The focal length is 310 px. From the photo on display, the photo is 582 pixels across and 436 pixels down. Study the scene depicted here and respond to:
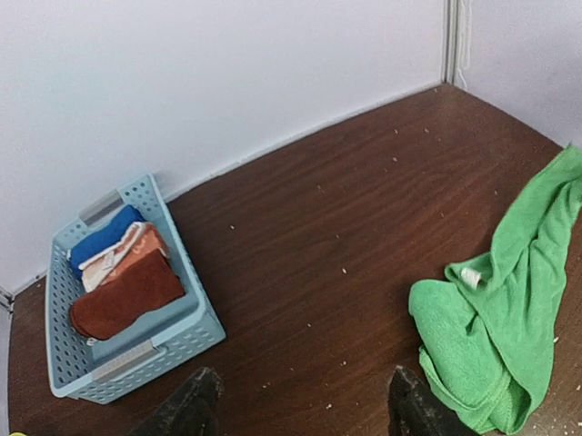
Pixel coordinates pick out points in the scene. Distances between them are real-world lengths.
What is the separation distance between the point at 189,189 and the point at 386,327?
400 millimetres

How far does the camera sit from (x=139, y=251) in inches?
14.62

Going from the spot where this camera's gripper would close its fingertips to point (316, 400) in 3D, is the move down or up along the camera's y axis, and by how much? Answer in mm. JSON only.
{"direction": "down", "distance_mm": 117}

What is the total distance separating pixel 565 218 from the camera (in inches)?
11.17

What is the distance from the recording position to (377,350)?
291mm

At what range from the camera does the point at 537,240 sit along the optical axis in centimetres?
29.9

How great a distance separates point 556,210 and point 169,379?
52.1 cm

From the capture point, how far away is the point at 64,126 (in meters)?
0.362

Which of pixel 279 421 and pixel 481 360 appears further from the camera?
pixel 279 421

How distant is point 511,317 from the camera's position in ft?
0.838

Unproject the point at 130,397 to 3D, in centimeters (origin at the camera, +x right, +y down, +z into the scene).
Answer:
(-20.2, 20.4, 29.0)

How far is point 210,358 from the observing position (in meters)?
0.315

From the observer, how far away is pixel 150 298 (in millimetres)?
341

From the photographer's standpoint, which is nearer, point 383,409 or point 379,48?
point 383,409

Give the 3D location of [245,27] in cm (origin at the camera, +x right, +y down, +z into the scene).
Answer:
(-8.4, -31.8, 41.1)

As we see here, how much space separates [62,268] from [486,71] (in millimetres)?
938

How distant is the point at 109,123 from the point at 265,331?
0.390 m

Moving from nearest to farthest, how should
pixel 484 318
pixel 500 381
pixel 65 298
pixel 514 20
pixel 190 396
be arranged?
pixel 190 396
pixel 500 381
pixel 484 318
pixel 65 298
pixel 514 20

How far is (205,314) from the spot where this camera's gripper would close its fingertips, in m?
0.204

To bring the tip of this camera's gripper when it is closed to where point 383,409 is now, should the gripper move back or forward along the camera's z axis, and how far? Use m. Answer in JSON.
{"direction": "forward", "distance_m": 0.158}

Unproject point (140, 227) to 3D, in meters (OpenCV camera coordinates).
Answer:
(-0.212, 0.000, 0.373)

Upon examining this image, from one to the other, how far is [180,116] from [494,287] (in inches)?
19.98

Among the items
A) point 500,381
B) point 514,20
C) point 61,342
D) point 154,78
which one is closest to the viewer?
point 500,381

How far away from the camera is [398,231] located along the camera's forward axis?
15.13 inches

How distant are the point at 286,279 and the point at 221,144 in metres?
0.292

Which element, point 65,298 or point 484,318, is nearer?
point 484,318

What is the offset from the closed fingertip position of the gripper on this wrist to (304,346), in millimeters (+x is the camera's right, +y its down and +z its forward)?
(5, 74, 216)
